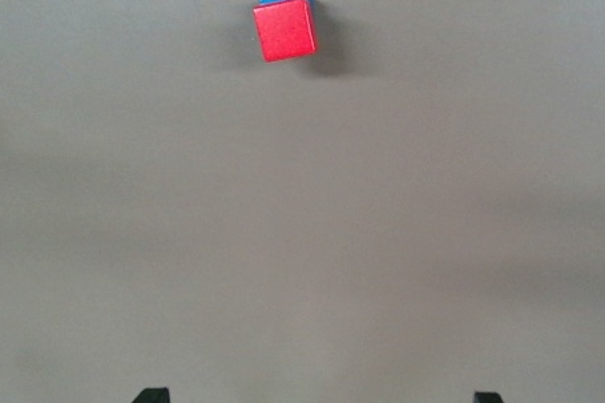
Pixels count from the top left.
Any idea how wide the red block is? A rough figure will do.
It's about 2 inches across.

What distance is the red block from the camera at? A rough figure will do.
The camera is 19 inches from the red block.

